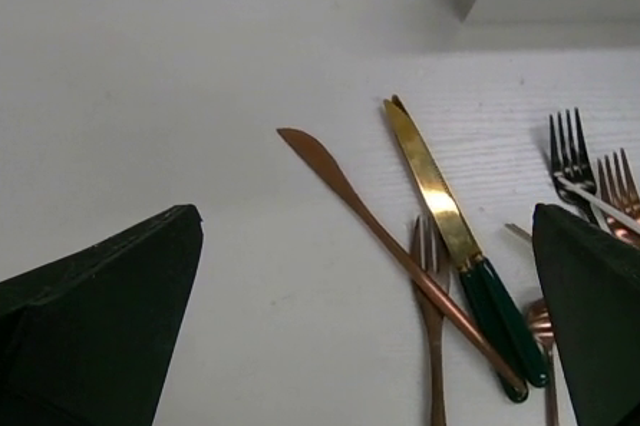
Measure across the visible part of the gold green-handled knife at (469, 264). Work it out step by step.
Real size ≈ 17.8 cm
Edge pixels: (390, 124), (537, 386)
Apparent size = sqrt((537 - 390)^2 + (386 - 124)^2) = 300 px
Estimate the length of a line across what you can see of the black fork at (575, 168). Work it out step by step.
Real size ≈ 2.6 cm
Edge pixels: (551, 175), (590, 165)
Apparent size = sqrt((590 - 551)^2 + (175 - 165)^2) = 40 px
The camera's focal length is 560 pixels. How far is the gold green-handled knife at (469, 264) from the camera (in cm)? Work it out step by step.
Distance from the camera = focal length * real size / apparent size = 560 * 17.8 / 300 = 33.2 cm
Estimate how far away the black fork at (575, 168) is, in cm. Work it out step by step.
Distance from the camera = focal length * real size / apparent size = 560 * 2.6 / 40 = 36.4 cm
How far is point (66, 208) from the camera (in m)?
0.331
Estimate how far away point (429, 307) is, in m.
0.333
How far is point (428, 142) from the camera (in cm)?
35.9
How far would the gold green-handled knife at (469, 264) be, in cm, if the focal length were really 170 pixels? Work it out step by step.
Distance from the camera = focal length * real size / apparent size = 170 * 17.8 / 300 = 10.1 cm
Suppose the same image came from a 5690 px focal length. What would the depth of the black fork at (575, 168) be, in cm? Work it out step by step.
Distance from the camera = focal length * real size / apparent size = 5690 * 2.6 / 40 = 369.9 cm
